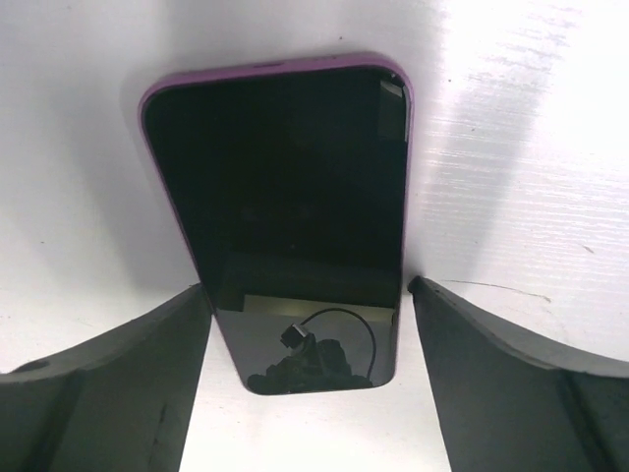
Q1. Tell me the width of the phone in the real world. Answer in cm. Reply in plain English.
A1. About 7.1 centimeters.

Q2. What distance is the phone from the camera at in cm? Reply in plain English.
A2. Roughly 11.3 centimeters.

